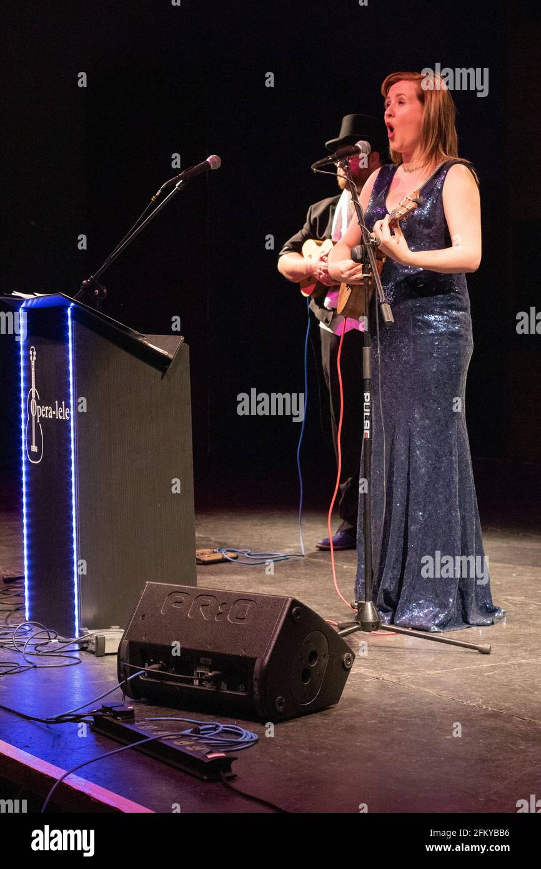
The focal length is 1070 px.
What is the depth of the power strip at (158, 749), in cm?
254.9
